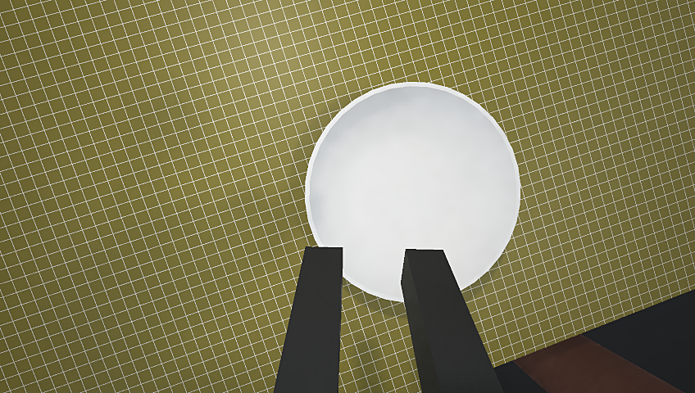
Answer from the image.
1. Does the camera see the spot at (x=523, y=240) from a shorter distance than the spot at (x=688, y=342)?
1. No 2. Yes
2
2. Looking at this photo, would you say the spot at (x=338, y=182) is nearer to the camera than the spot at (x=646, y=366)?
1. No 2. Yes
2
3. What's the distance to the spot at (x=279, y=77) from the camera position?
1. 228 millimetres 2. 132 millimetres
1
